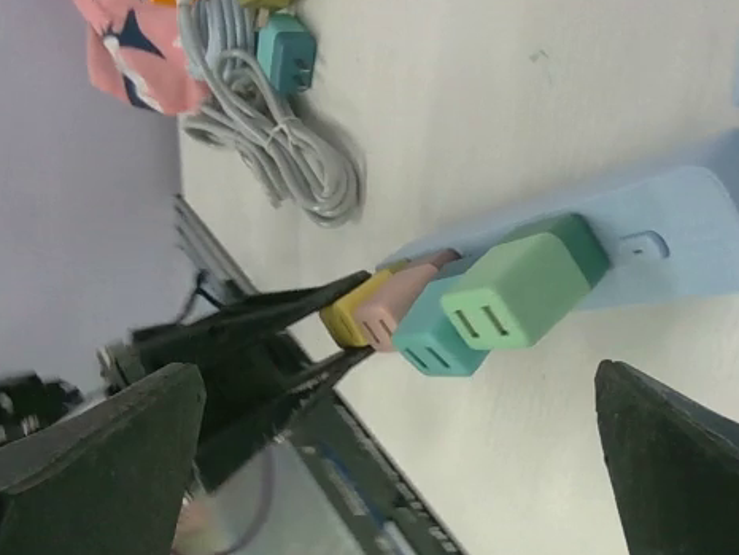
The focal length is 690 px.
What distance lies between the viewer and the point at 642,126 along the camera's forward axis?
0.852ft

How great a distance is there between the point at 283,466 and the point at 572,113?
54.5cm

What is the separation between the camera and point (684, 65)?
240 millimetres

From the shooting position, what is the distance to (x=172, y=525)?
13.1 centimetres

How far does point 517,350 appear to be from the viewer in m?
0.352

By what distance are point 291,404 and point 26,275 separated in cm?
68.0

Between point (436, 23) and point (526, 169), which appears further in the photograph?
point (436, 23)

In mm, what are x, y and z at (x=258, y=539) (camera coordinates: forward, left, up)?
(890, 144, -341)

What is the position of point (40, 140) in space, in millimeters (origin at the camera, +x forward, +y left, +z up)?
(822, 383, 159)

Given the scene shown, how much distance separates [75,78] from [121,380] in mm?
617

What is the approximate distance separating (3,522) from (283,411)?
0.254m

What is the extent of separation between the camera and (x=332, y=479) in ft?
1.990

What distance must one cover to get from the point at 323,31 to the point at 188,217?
1.551ft

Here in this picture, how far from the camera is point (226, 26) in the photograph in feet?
1.750

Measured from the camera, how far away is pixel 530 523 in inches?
14.54

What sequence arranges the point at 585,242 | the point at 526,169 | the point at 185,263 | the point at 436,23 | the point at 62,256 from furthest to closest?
the point at 185,263
the point at 62,256
the point at 436,23
the point at 526,169
the point at 585,242

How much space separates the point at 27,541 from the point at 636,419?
97mm

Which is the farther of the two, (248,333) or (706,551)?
(248,333)

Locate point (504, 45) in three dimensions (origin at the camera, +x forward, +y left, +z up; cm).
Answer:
(32.0, -6.3, 10.8)

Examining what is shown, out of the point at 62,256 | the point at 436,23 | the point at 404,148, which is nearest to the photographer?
the point at 436,23

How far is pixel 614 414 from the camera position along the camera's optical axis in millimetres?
133

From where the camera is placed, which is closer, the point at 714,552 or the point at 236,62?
the point at 714,552

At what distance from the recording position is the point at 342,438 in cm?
57.6
